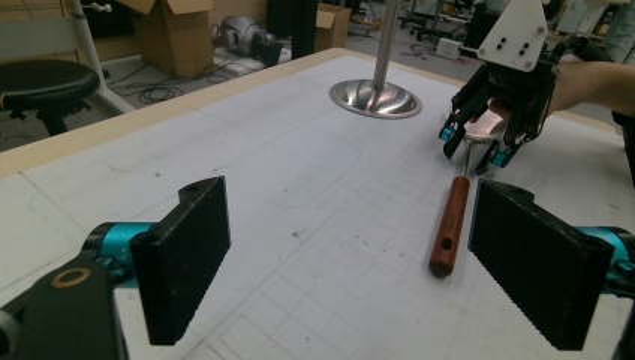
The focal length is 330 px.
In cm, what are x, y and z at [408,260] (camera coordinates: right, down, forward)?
(7.3, 6.5, 26.3)

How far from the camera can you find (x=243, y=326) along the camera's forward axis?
207mm

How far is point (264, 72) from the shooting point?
57.9cm

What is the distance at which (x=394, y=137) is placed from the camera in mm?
429

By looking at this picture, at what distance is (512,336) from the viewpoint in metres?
0.218

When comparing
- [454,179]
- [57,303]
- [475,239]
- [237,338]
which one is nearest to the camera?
[57,303]

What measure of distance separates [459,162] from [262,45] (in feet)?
7.675

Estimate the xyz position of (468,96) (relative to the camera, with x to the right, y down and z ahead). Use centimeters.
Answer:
(17.4, -9.7, 37.6)

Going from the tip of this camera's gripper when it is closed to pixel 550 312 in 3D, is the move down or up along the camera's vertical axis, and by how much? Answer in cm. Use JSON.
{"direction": "down", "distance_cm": 2.1}

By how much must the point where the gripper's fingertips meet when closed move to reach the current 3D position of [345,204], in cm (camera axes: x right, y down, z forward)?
(1.7, 1.6, 19.7)

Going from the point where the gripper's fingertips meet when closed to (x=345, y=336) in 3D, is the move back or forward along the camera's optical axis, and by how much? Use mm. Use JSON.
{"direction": "forward", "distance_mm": 94}

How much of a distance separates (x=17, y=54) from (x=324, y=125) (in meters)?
1.796

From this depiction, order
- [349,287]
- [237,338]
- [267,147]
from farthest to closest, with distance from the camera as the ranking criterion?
[267,147], [349,287], [237,338]

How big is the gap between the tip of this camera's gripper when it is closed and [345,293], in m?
0.141

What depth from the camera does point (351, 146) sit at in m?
0.399

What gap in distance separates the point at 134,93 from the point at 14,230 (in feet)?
6.393

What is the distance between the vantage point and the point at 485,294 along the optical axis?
9.55 inches

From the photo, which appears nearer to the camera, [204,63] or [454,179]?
[454,179]

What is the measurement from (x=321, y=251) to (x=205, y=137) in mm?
213

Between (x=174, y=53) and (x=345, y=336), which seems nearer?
(x=345, y=336)

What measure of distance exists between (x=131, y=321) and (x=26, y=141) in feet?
5.609

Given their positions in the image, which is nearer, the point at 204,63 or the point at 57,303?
the point at 57,303

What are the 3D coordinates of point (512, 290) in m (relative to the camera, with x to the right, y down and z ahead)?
(0.050, 0.028, 0.082)

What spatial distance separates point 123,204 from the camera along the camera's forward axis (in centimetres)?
28.4

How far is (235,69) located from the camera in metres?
2.330

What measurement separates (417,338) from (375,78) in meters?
0.396

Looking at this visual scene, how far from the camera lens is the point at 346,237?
0.908ft
